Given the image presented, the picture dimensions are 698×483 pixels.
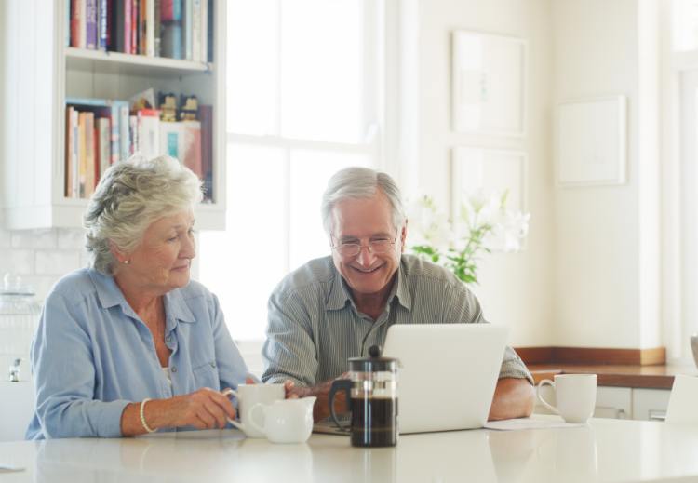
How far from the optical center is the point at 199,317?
2.97 m

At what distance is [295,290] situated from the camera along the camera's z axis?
2936 mm

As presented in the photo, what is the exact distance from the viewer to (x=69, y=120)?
12.3 feet

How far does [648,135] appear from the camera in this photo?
525 cm

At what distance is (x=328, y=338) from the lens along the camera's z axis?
2938mm

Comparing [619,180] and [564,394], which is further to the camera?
[619,180]

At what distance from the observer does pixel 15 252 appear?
3.92 metres

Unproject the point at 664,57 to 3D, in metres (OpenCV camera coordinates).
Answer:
(1.49, -0.87, 5.30)

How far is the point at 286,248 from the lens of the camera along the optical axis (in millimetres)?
4766

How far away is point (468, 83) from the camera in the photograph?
17.1 ft

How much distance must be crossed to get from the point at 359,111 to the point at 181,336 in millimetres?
2384

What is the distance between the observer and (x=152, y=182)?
9.46 feet

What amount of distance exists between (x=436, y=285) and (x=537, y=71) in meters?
2.77

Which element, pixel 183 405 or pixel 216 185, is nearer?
pixel 183 405

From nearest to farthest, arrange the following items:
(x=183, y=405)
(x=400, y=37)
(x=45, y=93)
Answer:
(x=183, y=405) → (x=45, y=93) → (x=400, y=37)

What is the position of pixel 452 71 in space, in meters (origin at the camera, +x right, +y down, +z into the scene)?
(0.48, -0.78, 5.17)

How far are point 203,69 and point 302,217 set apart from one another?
0.96m

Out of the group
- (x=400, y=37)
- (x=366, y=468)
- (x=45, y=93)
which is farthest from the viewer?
(x=400, y=37)

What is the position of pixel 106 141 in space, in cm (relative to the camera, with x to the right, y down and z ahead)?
(-82, -34, 382)

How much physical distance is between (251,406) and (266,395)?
0.13 feet

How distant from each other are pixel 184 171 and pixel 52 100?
983 mm

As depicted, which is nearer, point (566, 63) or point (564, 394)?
point (564, 394)

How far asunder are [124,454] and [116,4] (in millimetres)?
2145
